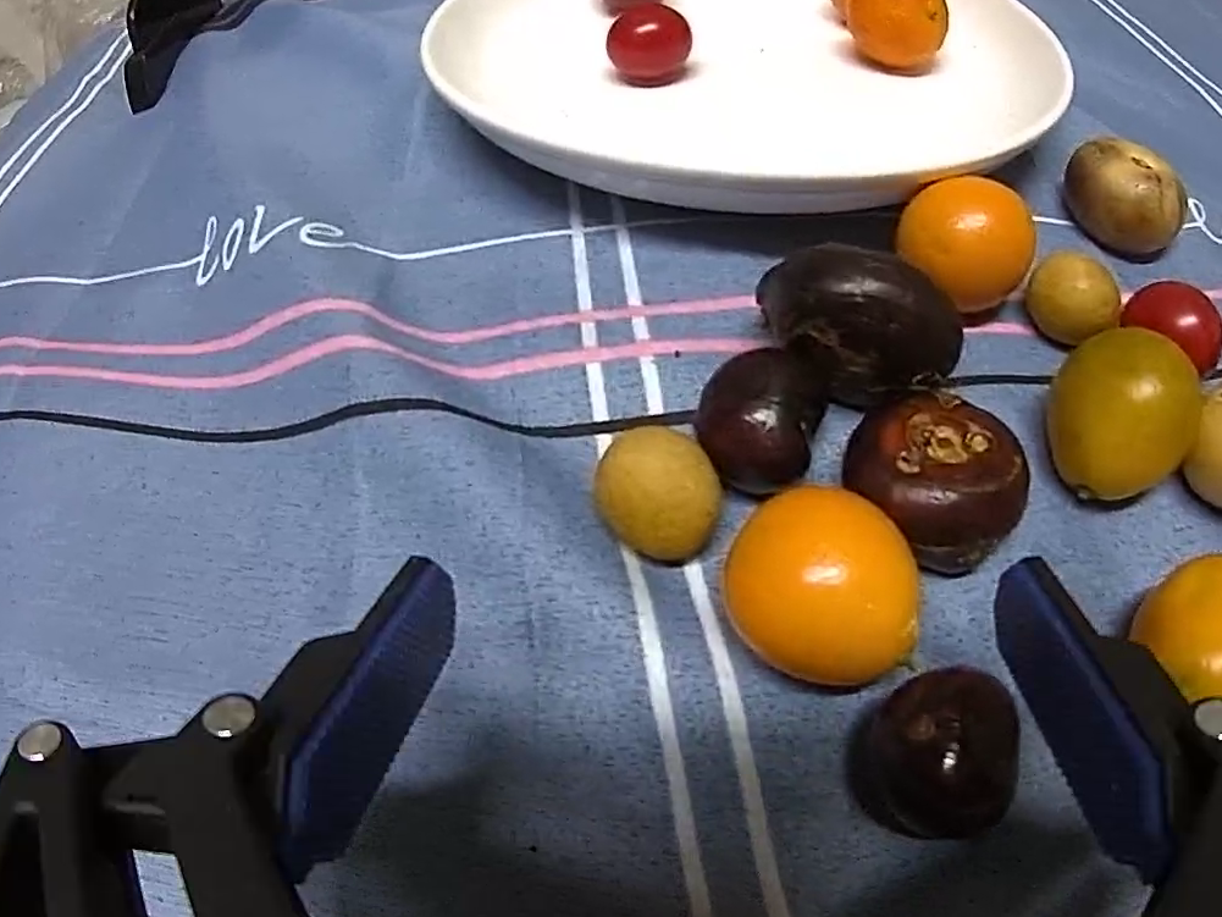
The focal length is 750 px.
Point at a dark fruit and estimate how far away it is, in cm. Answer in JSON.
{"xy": [935, 460], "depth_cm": 15.2}
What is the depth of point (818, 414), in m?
0.165
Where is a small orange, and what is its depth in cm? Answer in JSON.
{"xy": [819, 576], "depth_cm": 12.3}
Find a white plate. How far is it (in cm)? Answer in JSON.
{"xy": [779, 120], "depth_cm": 26.4}
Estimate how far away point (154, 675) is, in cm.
11.8
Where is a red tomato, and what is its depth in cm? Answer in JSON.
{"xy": [1179, 313], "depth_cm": 17.9}
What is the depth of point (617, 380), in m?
0.184
